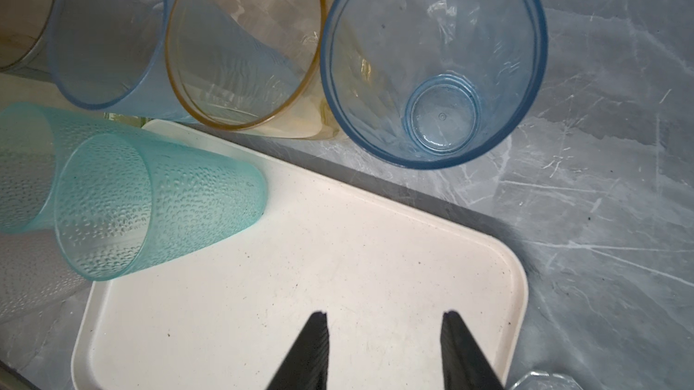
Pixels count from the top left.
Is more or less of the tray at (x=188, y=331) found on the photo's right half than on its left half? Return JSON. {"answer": "less"}
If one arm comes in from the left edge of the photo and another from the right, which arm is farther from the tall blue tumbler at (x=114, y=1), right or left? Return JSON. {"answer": "right"}
